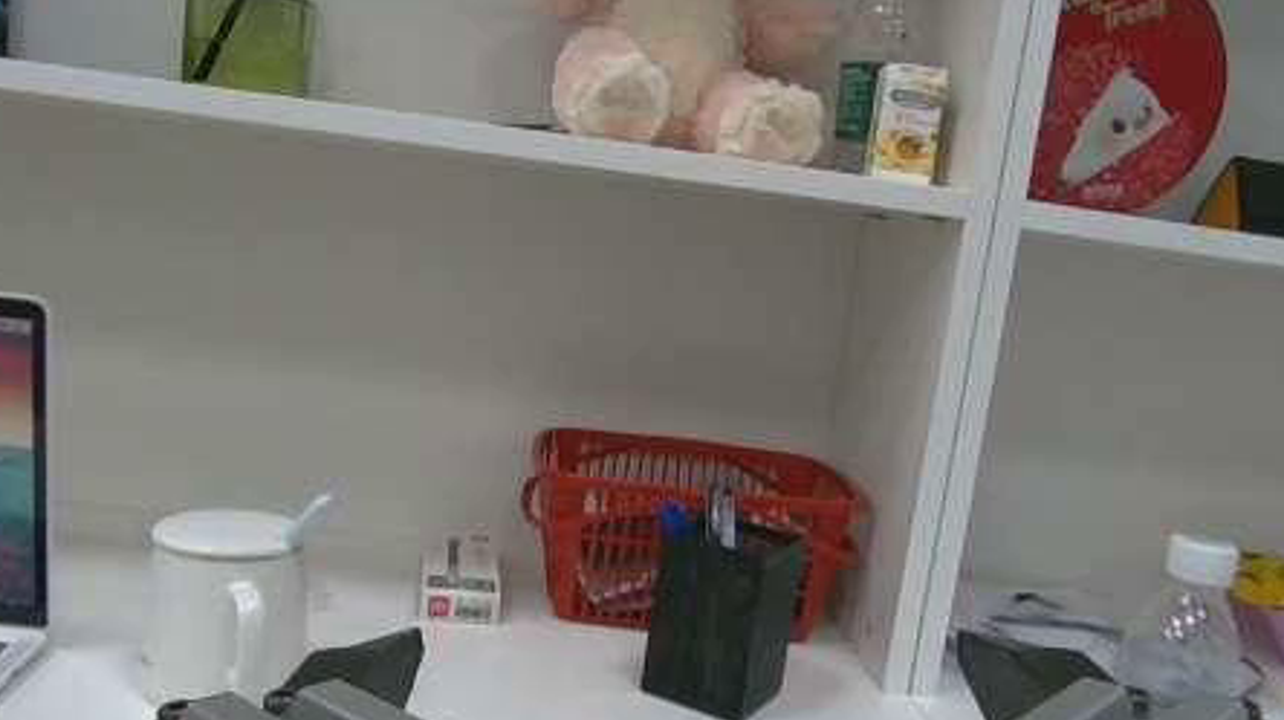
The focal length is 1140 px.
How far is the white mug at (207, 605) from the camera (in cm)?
60.0
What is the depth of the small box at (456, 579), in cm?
83.3
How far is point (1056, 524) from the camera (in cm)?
102.9
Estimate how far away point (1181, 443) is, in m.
1.02
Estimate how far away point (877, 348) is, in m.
0.89
